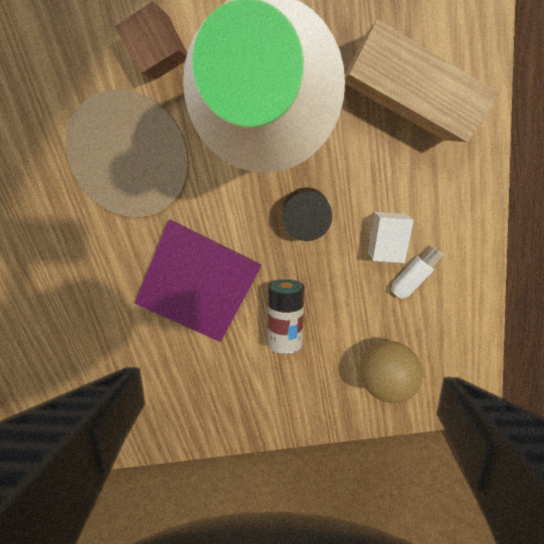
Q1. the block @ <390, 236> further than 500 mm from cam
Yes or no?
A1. no

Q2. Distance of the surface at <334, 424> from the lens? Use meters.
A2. It's roughly 0.399 m from the lens.

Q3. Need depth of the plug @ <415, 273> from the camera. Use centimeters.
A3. Maybe 31.4 cm.

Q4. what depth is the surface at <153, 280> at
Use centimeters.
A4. Close to 33.5 cm.

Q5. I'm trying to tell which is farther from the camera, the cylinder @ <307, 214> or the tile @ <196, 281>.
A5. The tile is the more distant one.

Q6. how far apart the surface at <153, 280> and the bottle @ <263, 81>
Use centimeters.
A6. About 26.9 cm.

